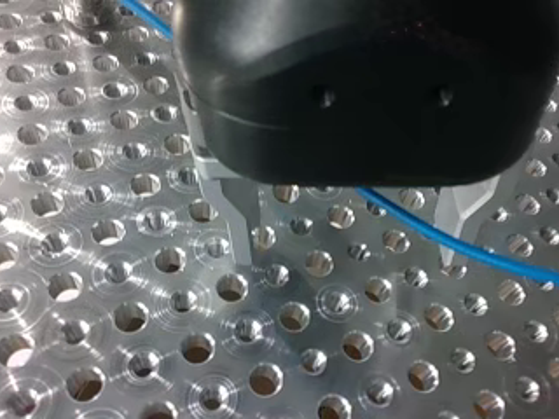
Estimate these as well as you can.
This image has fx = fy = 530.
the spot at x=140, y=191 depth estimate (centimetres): 17.2
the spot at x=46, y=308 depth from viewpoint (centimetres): 14.6
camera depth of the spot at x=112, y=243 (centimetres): 15.9
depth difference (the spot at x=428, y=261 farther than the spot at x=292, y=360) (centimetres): 2.5
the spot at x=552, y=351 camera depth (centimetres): 15.9
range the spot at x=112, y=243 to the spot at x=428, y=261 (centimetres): 9.9
